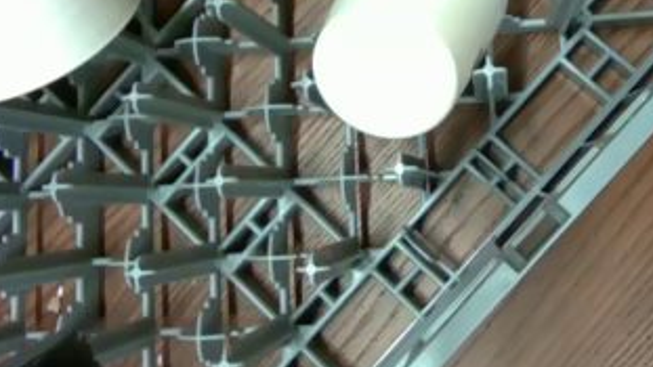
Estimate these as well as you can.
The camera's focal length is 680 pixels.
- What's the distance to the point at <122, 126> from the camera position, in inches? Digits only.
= 15.4
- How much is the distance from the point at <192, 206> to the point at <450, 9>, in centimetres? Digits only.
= 19.8
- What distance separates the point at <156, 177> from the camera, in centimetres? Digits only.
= 38.0
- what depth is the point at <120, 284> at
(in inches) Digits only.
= 15.8
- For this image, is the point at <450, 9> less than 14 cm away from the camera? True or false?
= False
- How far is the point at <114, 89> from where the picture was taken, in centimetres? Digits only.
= 38.7
